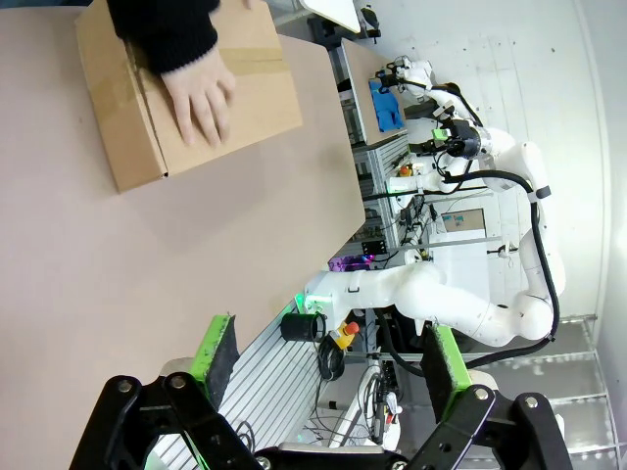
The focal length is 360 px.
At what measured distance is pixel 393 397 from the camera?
52.57 inches

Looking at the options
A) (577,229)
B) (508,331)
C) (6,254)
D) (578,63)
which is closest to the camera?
(6,254)

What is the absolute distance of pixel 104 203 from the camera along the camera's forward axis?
390 mm

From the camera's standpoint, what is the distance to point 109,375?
0.366m

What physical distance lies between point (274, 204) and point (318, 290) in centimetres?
39.0

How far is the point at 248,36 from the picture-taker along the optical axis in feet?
1.636

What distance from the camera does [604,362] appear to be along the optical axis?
261.7cm

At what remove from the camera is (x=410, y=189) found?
1.928 m

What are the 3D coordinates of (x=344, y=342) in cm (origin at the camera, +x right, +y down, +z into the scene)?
(9.9, 33.3, 112.8)

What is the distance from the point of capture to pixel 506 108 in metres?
2.838

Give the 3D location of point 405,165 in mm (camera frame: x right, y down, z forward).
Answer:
(599, -492, 2257)

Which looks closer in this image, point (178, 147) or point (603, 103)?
point (178, 147)

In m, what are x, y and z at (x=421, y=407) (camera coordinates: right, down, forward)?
(0.983, 1.529, 2.900)

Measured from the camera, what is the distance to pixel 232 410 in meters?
0.746

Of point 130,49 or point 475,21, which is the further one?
point 475,21

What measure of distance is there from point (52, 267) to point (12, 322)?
3.18 inches

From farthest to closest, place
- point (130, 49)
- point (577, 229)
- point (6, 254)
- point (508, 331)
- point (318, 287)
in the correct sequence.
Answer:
1. point (577, 229)
2. point (318, 287)
3. point (508, 331)
4. point (130, 49)
5. point (6, 254)

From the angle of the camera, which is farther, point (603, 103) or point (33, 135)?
point (603, 103)

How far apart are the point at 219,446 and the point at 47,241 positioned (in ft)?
1.225

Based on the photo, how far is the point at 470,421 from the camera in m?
0.080

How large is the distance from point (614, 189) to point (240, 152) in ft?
11.937

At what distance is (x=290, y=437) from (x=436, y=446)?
3.305 feet

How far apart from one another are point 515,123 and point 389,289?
282.0 cm
